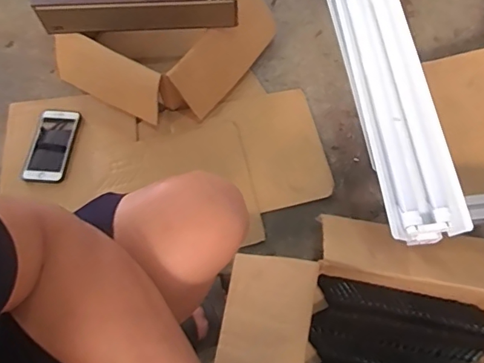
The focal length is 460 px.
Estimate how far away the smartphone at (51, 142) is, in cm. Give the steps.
Edges: (62, 110), (41, 182)
Physical size across the view: about 15.5 cm
Size in pixels = sqrt((62 - 41)^2 + (182 - 110)^2) = 75 px
Depth = focal length * physical size / size in pixels = 460 * 15.5 / 75 = 95.1 cm
